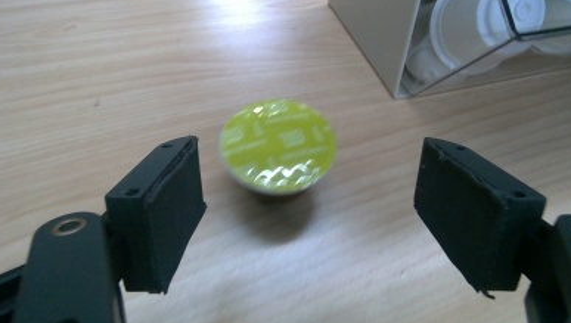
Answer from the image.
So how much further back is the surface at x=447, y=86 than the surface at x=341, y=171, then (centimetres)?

The range offset of the surface at x=447, y=86 beyond the surface at x=341, y=171 is 2.8 centimetres.

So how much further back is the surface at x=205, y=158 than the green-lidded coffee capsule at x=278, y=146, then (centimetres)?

The range offset of the surface at x=205, y=158 beyond the green-lidded coffee capsule at x=278, y=146 is 3.8 centimetres.

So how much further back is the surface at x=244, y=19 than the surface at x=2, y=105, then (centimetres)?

The range offset of the surface at x=244, y=19 beyond the surface at x=2, y=105 is 6.3 centimetres.

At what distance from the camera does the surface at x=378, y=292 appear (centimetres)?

The surface at x=378, y=292 lies at roughly 14.6 centimetres from the camera.

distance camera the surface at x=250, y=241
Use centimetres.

Seen from the camera, the surface at x=250, y=241 lies at a depth of 15.7 centimetres.

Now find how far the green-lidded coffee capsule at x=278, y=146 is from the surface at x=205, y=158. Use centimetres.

distance from the surface at x=205, y=158 to the green-lidded coffee capsule at x=278, y=146 is roughly 5.7 centimetres

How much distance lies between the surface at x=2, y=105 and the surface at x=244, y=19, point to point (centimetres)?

A straight line from the surface at x=2, y=105 to the surface at x=244, y=19 would be 17.4 centimetres long.

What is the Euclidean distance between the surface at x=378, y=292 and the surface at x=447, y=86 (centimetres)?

The distance from the surface at x=378, y=292 to the surface at x=447, y=86 is 14.3 centimetres.

